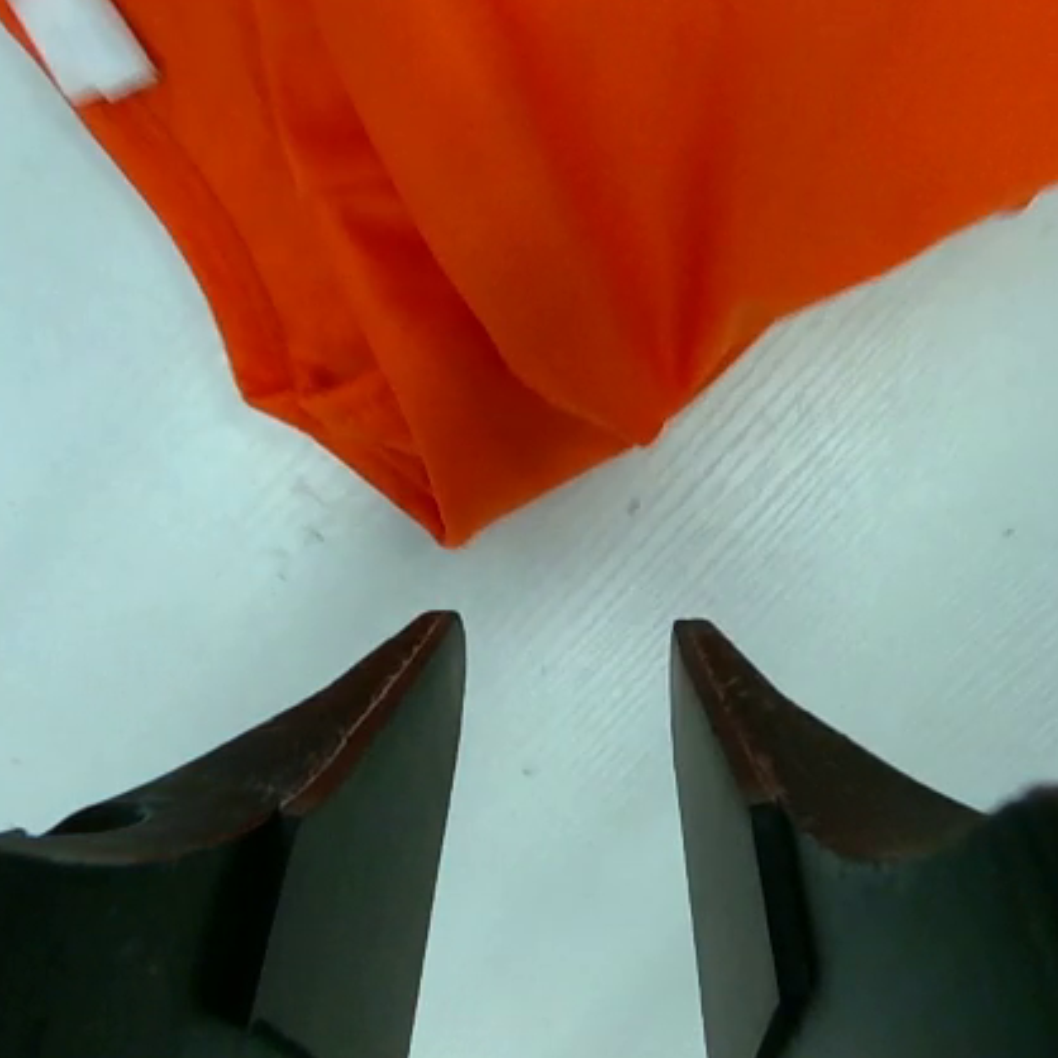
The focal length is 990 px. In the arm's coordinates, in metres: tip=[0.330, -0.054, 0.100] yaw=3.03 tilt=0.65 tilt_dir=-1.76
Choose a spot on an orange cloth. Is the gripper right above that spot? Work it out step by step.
Orange cloth: at (492, 168)
Going straight down, the gripper lands at: (556, 509)
Offset right in the image ≈ -0.011 m
Offset up in the image ≈ 0.072 m
Image right, in the arm's axes = (cos(yaw), sin(yaw)) = (cos(3.03), sin(3.03)) = (-0.994, 0.111)
Image up, in the arm's axes = (-sin(yaw), cos(yaw)) = (-0.111, -0.994)
Move = offset right × image right + offset up × image up = -0.011 × (-0.994, 0.111) + 0.072 × (-0.111, -0.994) = (0.003, -0.073) m
Goal = tip + move = (0.330, -0.054) + (0.003, -0.073) = (0.333, -0.127) m
Distance to move = √(0.003² + (-0.073)²) = 0.073 m
Lined up (within 0.02 m)? 0.073 ≥ 0.02, so no
